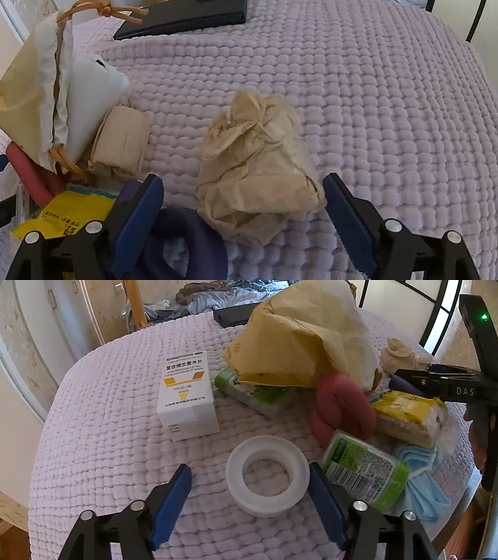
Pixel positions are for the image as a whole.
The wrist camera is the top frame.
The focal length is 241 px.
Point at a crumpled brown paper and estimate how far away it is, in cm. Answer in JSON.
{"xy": [255, 167], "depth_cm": 9.7}
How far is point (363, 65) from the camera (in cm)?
18.5
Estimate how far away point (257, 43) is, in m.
0.218
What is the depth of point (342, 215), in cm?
8.7
